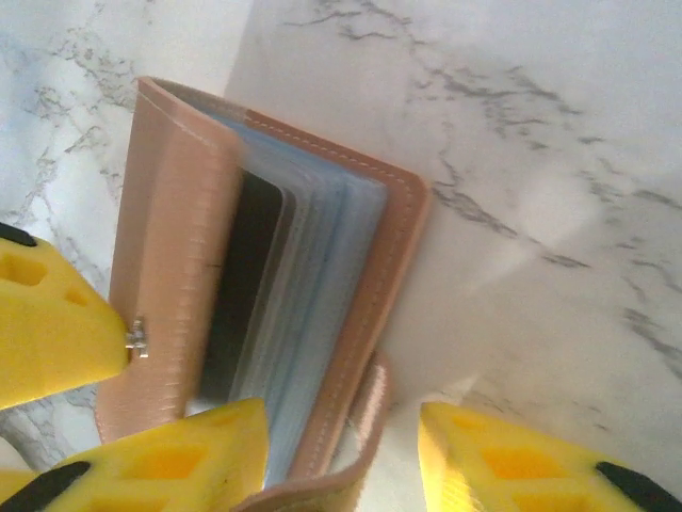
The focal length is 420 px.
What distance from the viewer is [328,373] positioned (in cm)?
10.1

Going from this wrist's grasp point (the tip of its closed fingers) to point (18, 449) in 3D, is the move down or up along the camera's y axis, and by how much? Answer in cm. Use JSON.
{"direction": "down", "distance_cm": 7.1}

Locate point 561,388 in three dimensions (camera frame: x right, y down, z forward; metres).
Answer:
(0.042, 0.025, 0.080)

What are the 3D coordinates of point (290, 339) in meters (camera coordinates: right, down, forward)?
(-0.011, 0.017, 0.091)

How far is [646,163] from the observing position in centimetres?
6.9

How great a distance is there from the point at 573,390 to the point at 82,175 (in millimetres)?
183

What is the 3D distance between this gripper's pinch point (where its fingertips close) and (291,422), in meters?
0.017

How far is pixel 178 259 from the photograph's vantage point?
79 mm

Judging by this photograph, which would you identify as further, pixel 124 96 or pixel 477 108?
pixel 124 96

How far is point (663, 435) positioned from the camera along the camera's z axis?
2.82 inches

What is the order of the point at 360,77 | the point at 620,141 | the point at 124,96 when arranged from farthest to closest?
the point at 124,96 → the point at 360,77 → the point at 620,141

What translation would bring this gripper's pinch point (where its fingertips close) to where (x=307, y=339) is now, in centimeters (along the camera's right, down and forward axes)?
(-0.8, -1.8, 0.0)

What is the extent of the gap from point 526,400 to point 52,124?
0.673ft

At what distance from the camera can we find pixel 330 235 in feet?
0.275

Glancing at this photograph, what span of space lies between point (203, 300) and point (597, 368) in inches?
2.90

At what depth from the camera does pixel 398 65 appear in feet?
0.299

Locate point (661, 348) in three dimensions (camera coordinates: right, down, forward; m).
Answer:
(0.054, 0.015, 0.071)

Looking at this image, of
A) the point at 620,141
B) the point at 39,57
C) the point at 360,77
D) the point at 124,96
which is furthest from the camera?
the point at 39,57

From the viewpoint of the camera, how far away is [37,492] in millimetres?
57

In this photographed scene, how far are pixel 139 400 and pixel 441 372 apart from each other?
0.071 m

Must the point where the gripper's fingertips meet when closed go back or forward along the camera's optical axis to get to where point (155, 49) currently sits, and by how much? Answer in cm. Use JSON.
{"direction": "forward", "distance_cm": 4.2}

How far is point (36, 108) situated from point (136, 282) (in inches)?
5.66

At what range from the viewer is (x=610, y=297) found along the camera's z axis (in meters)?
0.074

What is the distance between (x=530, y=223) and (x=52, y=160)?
194mm

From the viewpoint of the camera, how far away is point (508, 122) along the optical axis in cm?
8.0

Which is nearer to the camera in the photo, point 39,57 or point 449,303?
point 449,303
